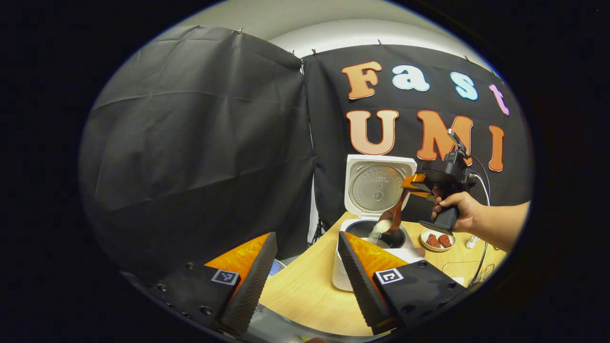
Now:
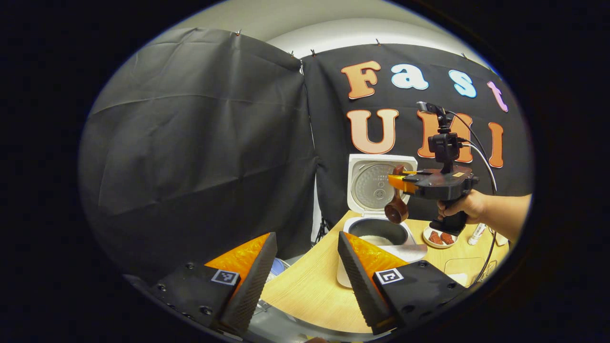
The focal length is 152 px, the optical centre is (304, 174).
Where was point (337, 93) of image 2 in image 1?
[337, 93]
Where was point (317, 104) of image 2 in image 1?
[317, 103]
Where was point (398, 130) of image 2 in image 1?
[397, 131]
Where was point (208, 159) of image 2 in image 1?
[204, 157]
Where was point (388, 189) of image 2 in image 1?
[386, 191]
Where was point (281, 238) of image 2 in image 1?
[279, 239]
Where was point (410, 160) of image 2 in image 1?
[409, 161]
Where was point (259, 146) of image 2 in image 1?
[257, 144]
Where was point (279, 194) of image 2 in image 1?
[275, 194]
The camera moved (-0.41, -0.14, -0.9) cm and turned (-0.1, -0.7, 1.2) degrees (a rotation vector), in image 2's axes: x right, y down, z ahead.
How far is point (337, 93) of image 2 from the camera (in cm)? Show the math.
Match in image 1: (337, 93)
Lens distortion: too large to triangulate
Depth by eye ≈ 90.5 cm
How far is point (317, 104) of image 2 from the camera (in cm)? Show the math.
Match in image 1: (317, 103)
Lens distortion: too large to triangulate
Depth by eye ≈ 100.2 cm
